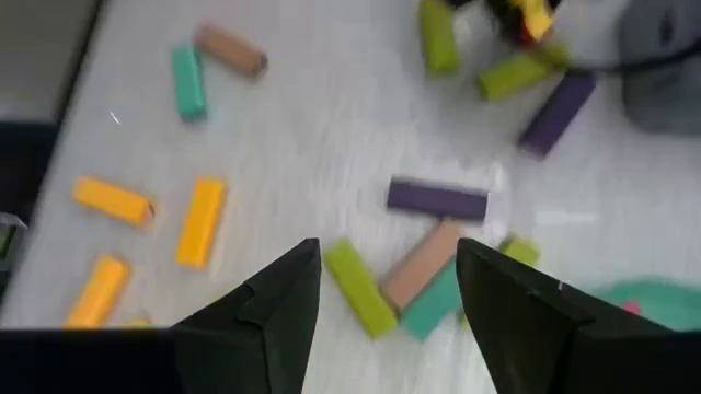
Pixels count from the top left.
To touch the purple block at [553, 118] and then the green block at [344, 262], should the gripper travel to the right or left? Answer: Left.
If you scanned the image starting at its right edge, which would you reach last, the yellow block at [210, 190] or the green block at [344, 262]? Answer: The yellow block.
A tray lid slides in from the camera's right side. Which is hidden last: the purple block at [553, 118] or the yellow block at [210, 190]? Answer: The yellow block.
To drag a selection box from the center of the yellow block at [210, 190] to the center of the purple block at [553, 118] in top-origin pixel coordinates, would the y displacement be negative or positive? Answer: Negative.
